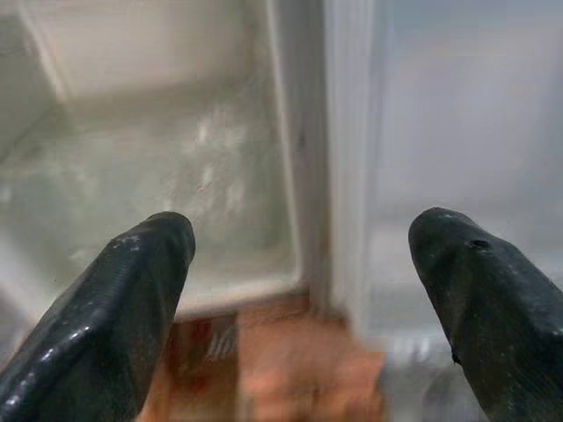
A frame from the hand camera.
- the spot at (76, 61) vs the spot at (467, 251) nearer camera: the spot at (467, 251)
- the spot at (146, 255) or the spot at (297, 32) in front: the spot at (146, 255)
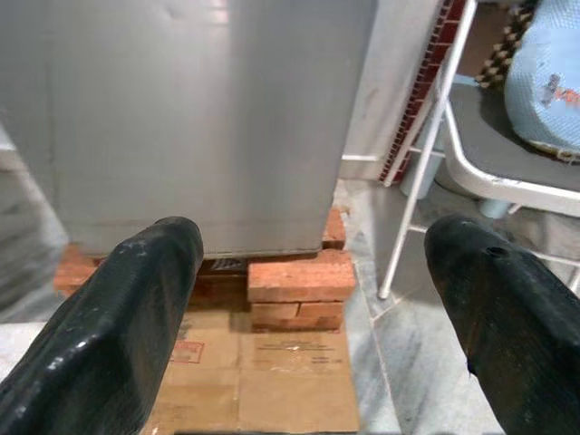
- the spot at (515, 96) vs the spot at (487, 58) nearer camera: the spot at (515, 96)
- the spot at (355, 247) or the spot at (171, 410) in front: the spot at (171, 410)
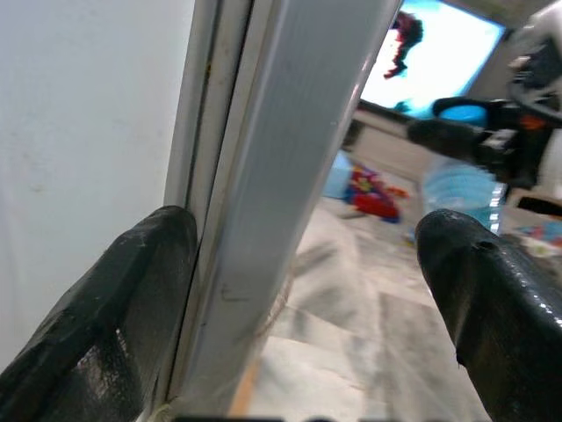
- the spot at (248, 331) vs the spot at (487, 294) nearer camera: the spot at (487, 294)
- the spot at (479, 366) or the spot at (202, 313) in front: the spot at (479, 366)
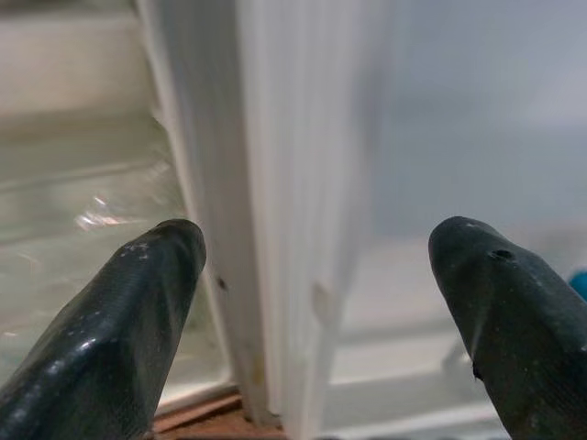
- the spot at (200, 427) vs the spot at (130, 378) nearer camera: the spot at (130, 378)
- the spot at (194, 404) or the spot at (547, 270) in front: the spot at (547, 270)
